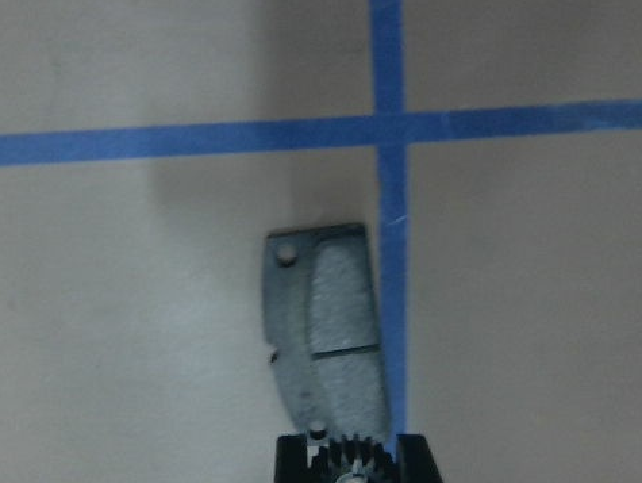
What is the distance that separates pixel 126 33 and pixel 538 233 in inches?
6.02

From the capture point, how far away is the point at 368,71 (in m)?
0.20

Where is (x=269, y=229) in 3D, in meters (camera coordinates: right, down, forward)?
(-0.018, -0.004, 0.213)

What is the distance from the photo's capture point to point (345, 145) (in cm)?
20.5

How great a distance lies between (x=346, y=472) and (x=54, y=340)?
0.423 ft

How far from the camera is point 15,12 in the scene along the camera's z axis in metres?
0.18

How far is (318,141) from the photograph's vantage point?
20.4cm

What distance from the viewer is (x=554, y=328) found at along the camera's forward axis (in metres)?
0.24

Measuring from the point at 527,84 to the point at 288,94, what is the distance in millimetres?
77

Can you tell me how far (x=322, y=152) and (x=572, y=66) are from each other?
0.278ft

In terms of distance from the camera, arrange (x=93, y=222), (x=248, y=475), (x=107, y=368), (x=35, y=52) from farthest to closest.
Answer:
(x=248, y=475) → (x=107, y=368) → (x=93, y=222) → (x=35, y=52)

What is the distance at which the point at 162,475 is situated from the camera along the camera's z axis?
24.6cm

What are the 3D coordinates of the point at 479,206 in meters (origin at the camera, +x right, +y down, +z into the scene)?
(0.055, -0.012, 0.219)

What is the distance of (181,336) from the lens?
224mm

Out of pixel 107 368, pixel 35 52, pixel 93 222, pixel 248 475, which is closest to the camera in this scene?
pixel 35 52

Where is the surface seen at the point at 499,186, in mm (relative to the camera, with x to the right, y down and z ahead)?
(61, -19, 217)

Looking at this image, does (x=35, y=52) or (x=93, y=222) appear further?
(x=93, y=222)

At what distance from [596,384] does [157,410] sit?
0.17 metres

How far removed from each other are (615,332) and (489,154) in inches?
3.60

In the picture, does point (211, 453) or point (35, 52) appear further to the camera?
point (211, 453)

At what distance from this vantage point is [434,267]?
0.740 ft

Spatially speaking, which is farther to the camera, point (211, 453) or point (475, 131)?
point (211, 453)

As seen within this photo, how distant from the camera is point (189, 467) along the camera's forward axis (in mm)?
246
